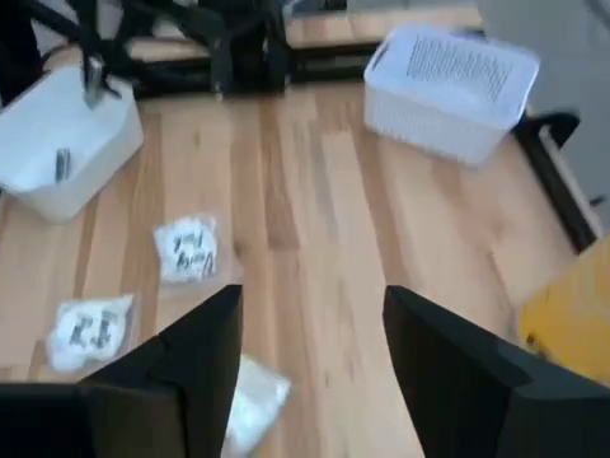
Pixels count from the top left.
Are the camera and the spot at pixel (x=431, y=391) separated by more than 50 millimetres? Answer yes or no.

Yes.

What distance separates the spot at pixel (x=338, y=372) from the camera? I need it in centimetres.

42 centimetres.

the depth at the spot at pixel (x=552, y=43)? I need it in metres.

2.13 metres.

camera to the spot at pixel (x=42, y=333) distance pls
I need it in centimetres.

44 centimetres.

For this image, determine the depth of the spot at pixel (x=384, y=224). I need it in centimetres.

52 centimetres.

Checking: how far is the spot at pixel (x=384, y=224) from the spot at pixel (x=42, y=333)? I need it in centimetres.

41 centimetres.

